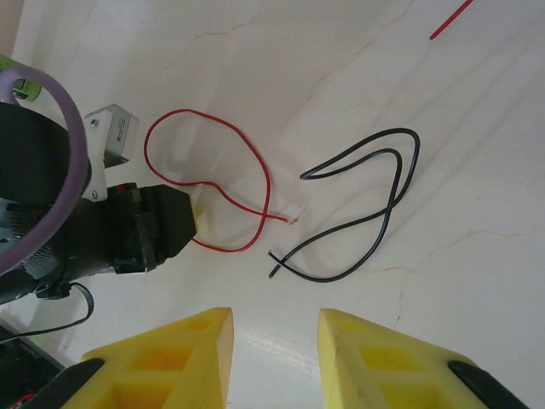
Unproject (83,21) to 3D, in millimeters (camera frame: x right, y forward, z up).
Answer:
(-263, 463, 255)

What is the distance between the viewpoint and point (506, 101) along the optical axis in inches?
8.68

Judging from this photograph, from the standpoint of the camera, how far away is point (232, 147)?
32.1cm

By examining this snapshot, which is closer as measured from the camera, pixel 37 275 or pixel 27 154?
pixel 27 154

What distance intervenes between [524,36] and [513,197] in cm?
10.7

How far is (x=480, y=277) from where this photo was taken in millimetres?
217

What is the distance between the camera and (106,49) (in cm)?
43.1

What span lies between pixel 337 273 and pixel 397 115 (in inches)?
5.10

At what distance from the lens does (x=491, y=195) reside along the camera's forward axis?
8.62 inches

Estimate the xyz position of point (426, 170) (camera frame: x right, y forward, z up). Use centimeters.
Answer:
(11.2, 23.9, 2.4)

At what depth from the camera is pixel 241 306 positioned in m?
0.297

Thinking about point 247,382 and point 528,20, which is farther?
point 247,382

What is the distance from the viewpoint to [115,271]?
0.249 meters

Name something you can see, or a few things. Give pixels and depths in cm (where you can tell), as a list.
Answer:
- white table (477, 128): 22.7 cm
- thin black cable (375, 217)

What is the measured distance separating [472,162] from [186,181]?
0.252 meters

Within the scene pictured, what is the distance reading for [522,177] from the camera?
0.696ft

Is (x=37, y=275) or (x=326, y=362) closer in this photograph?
(x=326, y=362)

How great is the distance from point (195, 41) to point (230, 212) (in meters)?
0.193
